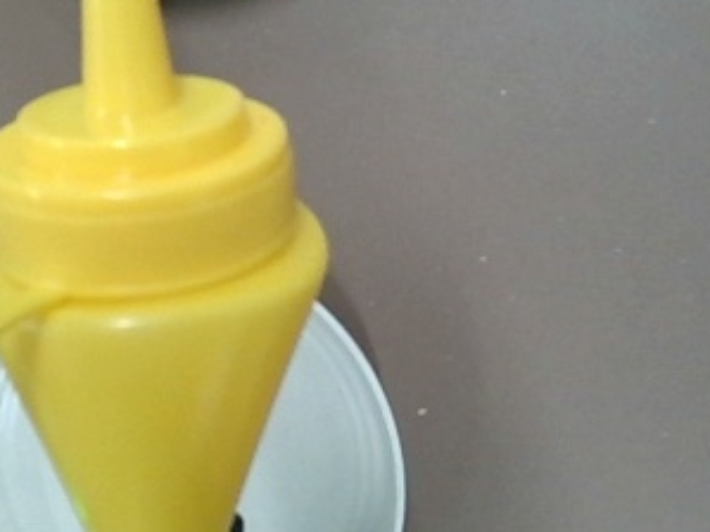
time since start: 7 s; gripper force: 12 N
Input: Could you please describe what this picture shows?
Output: The picture shows a close-up view of a yellow plastic squeeze bottle with a pointed nozzle, with a whitish round dish partly hidden behind it on a plain grey-brown surface.
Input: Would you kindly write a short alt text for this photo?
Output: A yellow squeeze bottle in front of a pale round dish on a grey-brown surface.
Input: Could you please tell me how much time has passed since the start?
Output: 7 seconds have passed since the start.
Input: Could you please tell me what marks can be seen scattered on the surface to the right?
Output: Small pale specks
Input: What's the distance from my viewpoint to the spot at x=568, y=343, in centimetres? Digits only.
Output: 36.8
